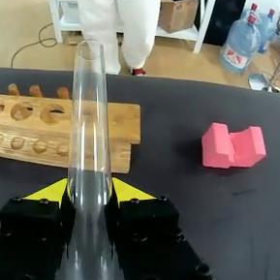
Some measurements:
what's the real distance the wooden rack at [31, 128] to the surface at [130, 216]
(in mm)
I get 119 mm.
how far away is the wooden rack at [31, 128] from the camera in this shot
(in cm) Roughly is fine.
Maybe 15 cm.
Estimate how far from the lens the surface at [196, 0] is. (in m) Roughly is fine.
Around 1.23 m.
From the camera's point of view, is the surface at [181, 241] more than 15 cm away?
No
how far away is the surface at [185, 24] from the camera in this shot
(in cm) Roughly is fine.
I'd estimate 139 cm.
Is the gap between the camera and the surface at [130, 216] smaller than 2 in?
No
